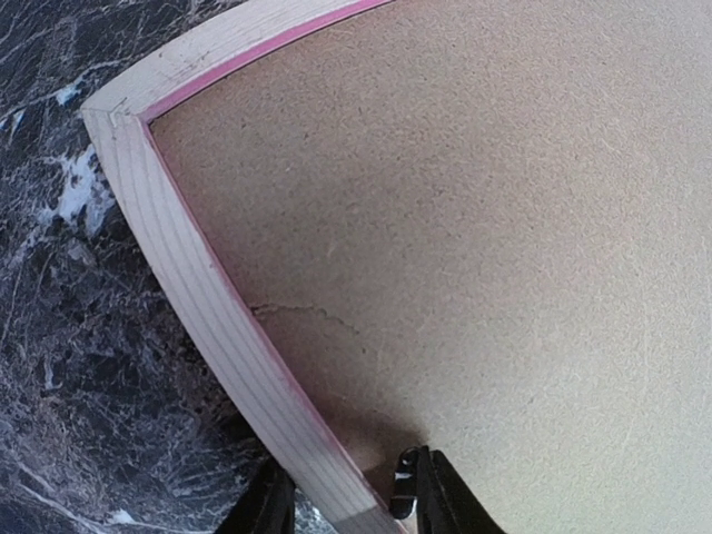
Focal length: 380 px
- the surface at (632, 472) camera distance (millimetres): 105
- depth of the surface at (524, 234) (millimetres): 100
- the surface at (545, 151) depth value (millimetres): 100
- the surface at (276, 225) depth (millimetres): 98
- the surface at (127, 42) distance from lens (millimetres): 94
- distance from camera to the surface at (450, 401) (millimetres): 101
